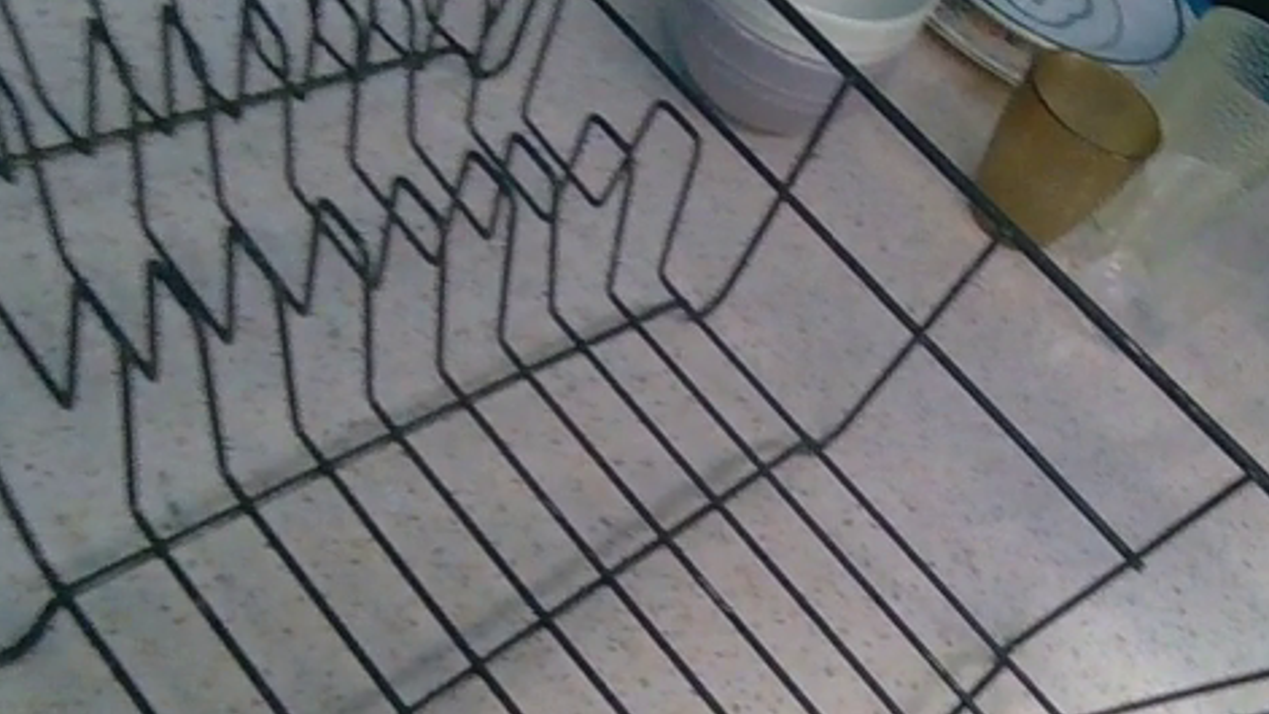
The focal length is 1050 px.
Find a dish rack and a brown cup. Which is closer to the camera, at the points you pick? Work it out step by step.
Dish rack: pixel (739, 647), depth: about 37.0 cm
Brown cup: pixel (1076, 136), depth: about 47.1 cm
Compare the depths: 37.0 < 47.1
Answer: dish rack
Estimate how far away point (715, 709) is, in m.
0.353
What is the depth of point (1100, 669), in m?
0.426
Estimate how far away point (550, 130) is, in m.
0.463
